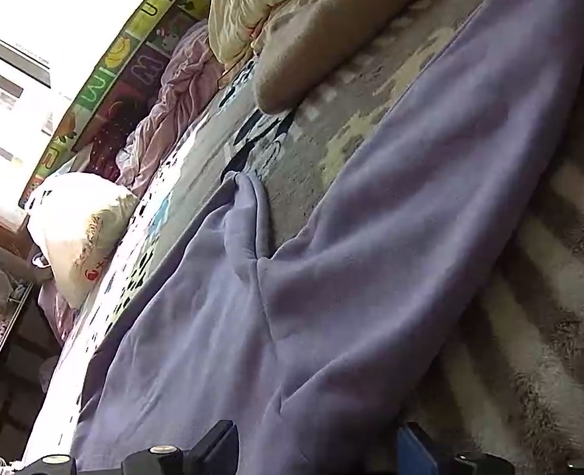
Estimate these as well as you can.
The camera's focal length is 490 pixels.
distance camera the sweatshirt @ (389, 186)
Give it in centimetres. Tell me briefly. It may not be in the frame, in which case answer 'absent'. I'd say 21 cm.
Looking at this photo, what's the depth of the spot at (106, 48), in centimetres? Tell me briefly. Maybe 185 cm.
